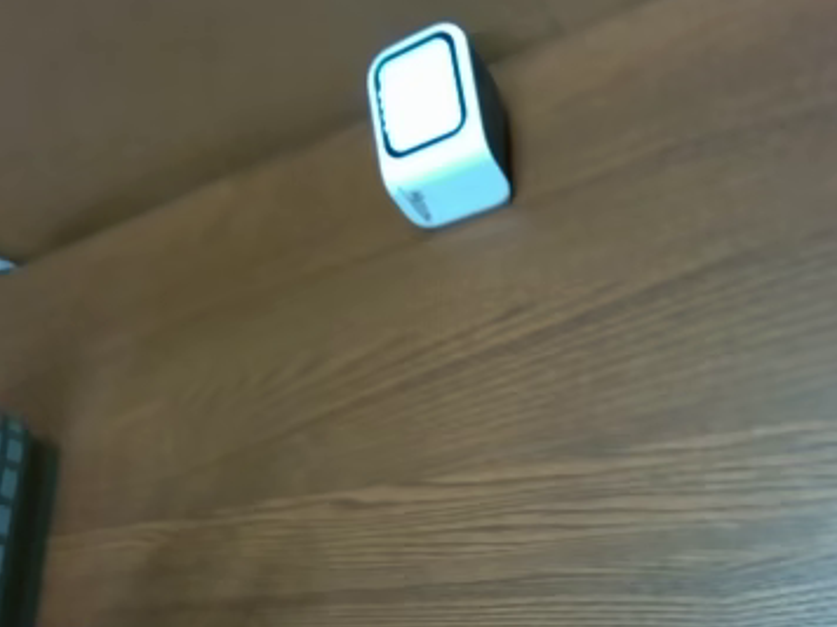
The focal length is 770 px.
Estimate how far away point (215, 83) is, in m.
0.713
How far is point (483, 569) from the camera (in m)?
0.483
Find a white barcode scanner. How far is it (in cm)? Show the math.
Position in the image: (436, 97)
Edges: (407, 39), (467, 217)
Span in the image = sqrt((467 - 407)^2 + (217 - 39)^2) = 188 px
True span ≈ 14.1 cm
Depth = focal length * true span / span in the image = 770 * 14.1 / 188 = 57.8 cm
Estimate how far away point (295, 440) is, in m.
0.610
